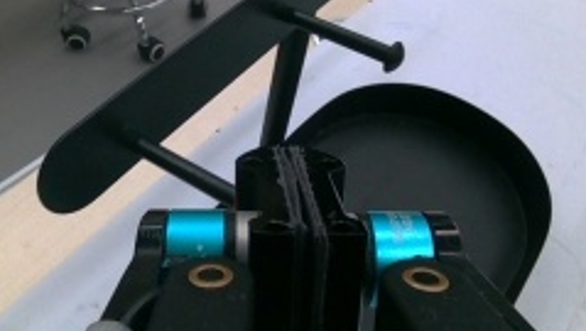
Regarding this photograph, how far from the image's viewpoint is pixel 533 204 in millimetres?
351

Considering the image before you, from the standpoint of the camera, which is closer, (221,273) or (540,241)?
(221,273)

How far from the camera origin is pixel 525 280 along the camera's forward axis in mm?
299

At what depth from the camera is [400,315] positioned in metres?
0.07

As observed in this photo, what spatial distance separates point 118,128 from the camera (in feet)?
0.42

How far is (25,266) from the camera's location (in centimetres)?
30.9

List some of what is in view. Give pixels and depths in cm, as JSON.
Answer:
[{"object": "flat crossbar", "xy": [229, 57], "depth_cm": 15.4}]

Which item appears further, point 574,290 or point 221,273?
point 574,290

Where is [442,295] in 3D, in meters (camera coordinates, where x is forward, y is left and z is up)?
(0.070, -0.019, -0.016)

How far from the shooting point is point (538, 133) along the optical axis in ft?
1.33

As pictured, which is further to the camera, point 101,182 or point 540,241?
point 540,241

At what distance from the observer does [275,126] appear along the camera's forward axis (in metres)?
0.25

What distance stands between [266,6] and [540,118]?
12.56 inches

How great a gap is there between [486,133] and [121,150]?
296mm

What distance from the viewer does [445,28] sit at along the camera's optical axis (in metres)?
0.47

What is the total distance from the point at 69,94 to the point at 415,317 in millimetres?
1304

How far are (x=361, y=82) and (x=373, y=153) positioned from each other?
0.229 feet

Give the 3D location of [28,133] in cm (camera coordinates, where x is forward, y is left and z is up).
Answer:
(114.9, 60.3, 7.3)
